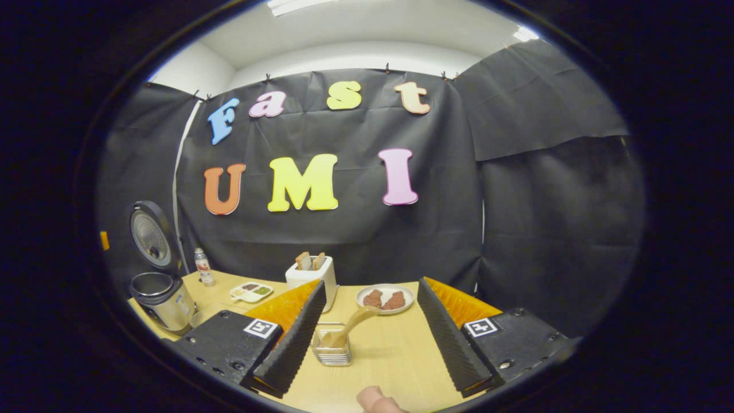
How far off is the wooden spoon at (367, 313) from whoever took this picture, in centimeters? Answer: 27.3 cm
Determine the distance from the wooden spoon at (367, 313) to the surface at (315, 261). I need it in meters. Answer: 0.349 m
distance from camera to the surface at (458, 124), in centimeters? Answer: 88.0 cm
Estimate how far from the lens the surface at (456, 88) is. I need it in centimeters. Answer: 91.5 cm
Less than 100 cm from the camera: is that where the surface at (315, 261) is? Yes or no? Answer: yes
